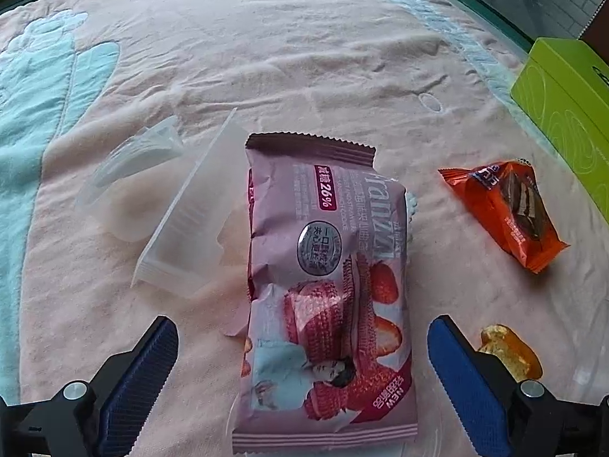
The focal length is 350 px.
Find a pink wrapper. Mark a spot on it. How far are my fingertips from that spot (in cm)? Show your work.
Where the fingertips would meet: pixel (299, 317), depth ≈ 13.1 cm
Pink wrapper: pixel (327, 375), depth ≈ 12.3 cm
Ahead = object depth - fingertip depth = 12.3 - 13.1 = -0.8 cm
Right of the fingertips ≈ 1.1 cm
Down from the fingertips ≈ 2.2 cm
Total distance = √(ahead² + right² + down²) = √((-0.8)² + 1.1² + 2.2²) = 2.6 cm
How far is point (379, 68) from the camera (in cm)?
28.6
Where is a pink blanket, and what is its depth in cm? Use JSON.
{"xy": [336, 47], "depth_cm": 29.4}
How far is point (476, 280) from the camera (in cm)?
19.0
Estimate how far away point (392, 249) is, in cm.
13.3
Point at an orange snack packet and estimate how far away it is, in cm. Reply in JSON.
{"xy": [498, 193], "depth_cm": 19.9}
